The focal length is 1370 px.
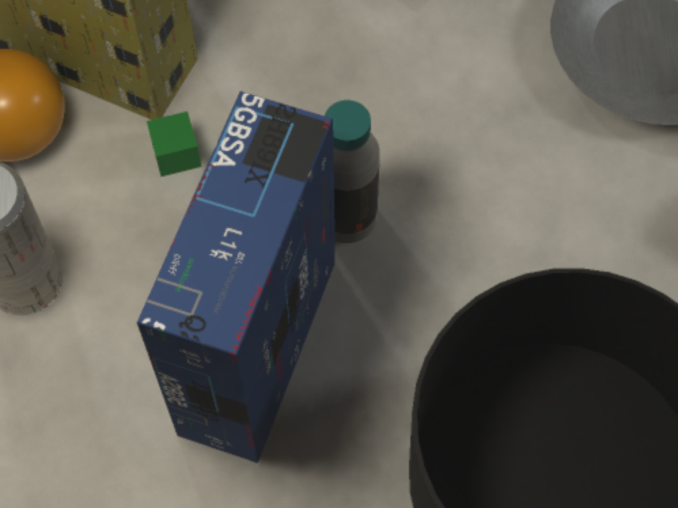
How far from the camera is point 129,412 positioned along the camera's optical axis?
92.6 cm

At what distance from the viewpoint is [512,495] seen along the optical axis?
0.896 metres

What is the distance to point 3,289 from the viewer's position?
0.913m

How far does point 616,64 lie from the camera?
1039 mm

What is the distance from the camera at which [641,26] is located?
1.054 meters

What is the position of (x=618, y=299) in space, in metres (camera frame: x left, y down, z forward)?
(-0.177, 0.029, 0.863)

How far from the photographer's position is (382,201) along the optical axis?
99.4 cm

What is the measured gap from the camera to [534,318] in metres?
0.902

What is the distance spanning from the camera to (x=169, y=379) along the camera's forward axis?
81.0cm

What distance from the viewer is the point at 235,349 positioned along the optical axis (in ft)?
2.398
